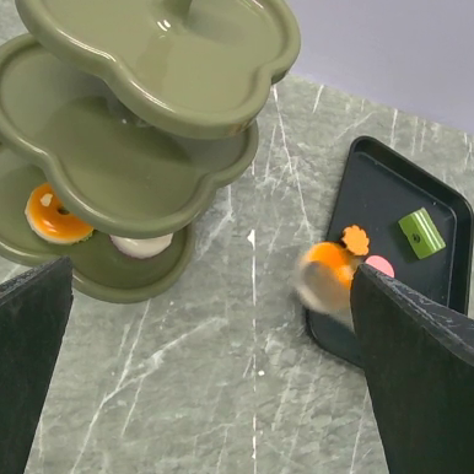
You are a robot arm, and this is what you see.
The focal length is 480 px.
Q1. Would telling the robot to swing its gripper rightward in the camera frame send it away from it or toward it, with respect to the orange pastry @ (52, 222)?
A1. Away from it

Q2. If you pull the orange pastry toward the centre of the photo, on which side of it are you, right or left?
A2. Right

